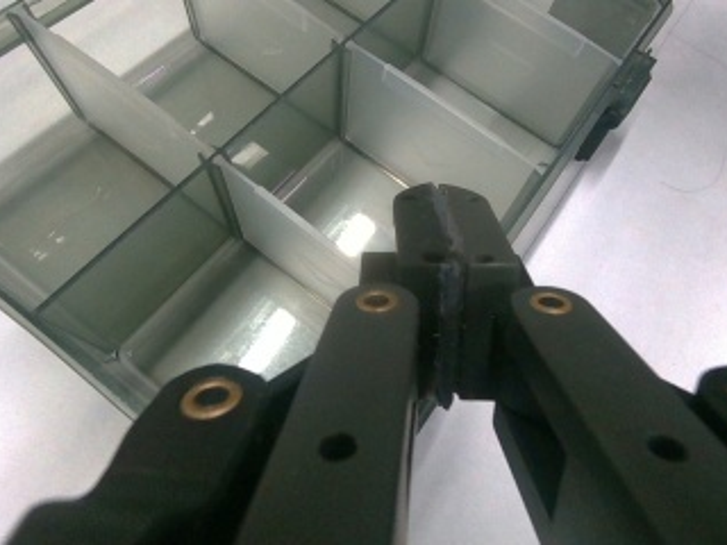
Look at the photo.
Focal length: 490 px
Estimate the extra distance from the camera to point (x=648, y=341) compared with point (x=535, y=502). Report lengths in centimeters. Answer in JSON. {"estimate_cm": 7.7}
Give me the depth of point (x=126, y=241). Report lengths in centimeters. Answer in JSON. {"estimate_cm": 10.8}
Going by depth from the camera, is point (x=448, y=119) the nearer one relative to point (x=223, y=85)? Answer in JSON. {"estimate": true}
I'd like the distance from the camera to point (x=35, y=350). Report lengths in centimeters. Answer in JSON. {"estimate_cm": 13.7}
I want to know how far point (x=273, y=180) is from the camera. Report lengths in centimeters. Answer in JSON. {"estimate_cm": 14.9}
